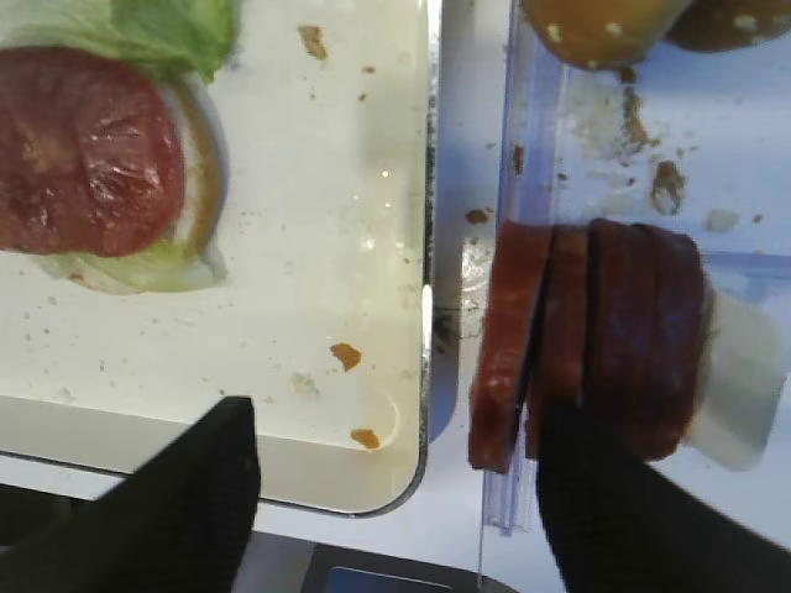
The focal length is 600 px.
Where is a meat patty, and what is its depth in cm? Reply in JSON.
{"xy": [92, 161], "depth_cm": 18.1}
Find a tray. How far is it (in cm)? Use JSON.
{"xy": [325, 240], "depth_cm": 20.3}
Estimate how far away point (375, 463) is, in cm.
21.9
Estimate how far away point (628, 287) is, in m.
0.134
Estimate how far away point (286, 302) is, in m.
0.213
